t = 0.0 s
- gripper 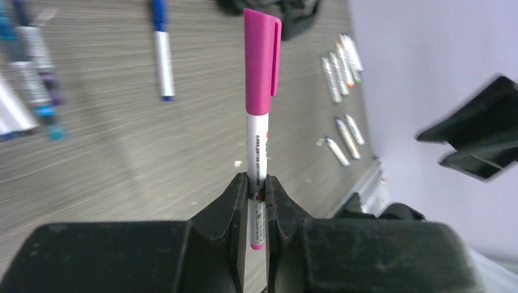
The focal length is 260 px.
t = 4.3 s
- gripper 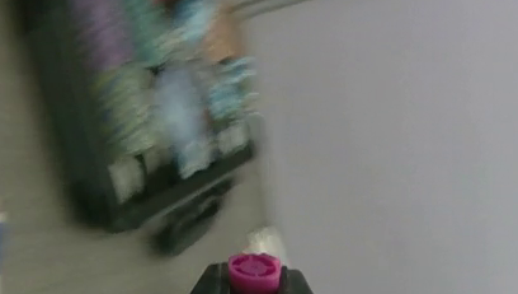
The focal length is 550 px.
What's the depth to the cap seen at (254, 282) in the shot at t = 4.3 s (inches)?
Roughly 4.6 inches
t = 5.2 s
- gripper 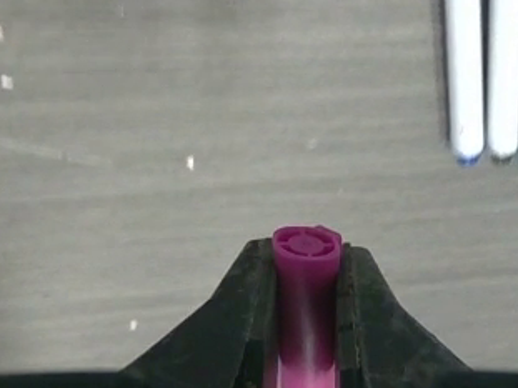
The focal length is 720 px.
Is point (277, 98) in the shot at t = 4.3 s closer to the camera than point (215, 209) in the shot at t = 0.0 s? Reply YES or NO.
NO
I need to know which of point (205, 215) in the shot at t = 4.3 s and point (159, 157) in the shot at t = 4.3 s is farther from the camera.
Point (205, 215) in the shot at t = 4.3 s
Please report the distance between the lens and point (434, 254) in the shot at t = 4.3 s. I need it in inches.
Roughly 32.0 inches
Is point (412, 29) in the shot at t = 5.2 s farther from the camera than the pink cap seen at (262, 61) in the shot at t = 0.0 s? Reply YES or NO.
YES
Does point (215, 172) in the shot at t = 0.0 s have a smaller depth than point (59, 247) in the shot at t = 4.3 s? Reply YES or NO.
YES
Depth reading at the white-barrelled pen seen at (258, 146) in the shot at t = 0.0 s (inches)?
Roughly 5.1 inches
